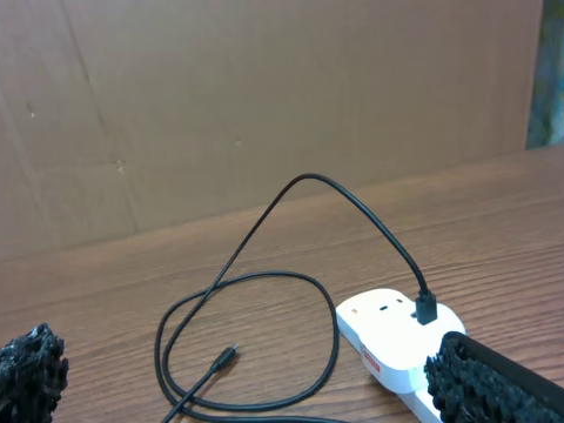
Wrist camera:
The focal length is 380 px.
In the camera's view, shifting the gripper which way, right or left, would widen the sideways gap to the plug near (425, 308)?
left
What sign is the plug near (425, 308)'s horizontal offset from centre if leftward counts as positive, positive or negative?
negative
